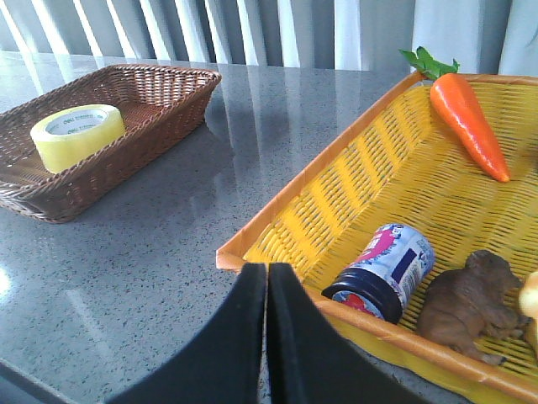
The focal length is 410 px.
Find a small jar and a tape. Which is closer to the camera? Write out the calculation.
Small jar: pixel (382, 270), depth ≈ 27.3 cm
Tape: pixel (76, 136), depth ≈ 51.4 cm
Depths: 27.3 < 51.4
Answer: small jar
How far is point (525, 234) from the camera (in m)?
0.358
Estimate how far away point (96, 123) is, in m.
0.583
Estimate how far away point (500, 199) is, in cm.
39.8
